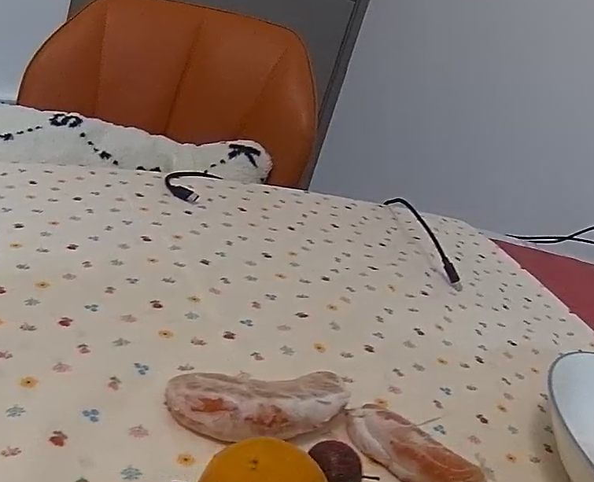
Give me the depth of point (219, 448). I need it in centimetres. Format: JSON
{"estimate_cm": 23.3}
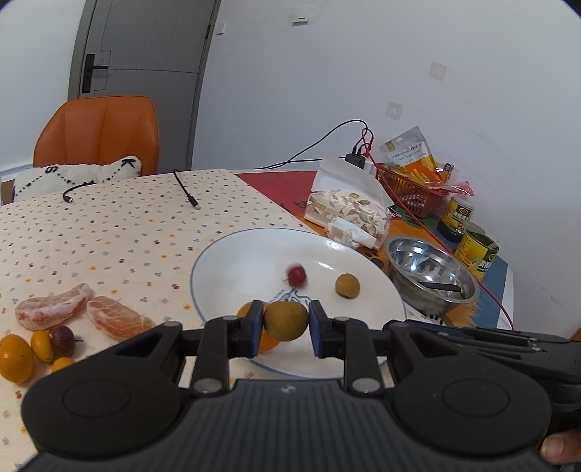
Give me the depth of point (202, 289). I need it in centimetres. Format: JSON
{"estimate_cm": 22.1}
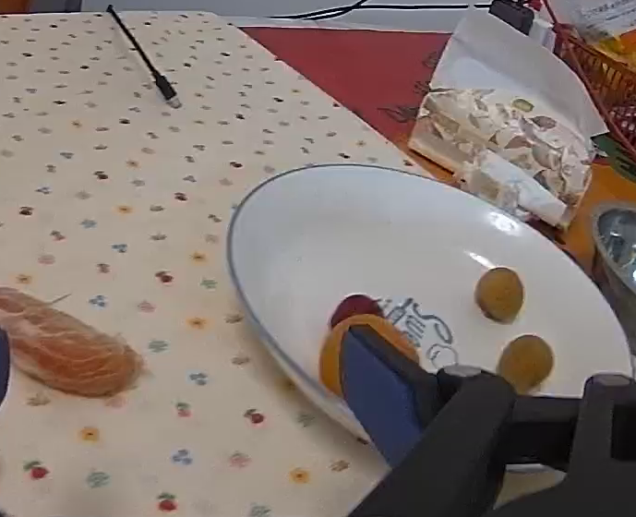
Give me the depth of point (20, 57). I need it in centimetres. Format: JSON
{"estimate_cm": 45.7}
